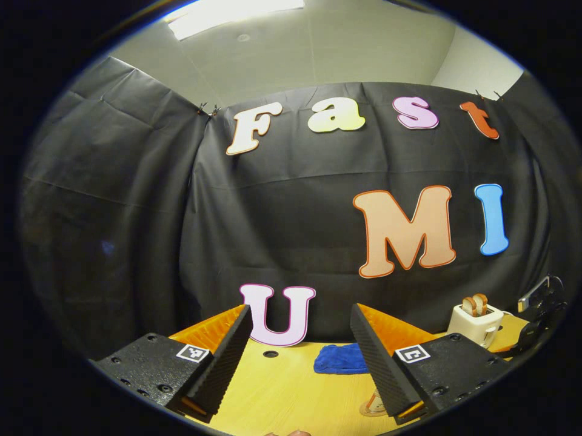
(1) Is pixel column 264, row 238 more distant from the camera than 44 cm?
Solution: yes
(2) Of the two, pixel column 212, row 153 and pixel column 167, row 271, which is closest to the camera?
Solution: pixel column 167, row 271
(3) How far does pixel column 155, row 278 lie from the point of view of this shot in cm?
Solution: 58.4 cm
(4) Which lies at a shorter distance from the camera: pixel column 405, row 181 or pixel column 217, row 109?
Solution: pixel column 405, row 181
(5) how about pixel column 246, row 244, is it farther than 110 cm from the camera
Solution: no
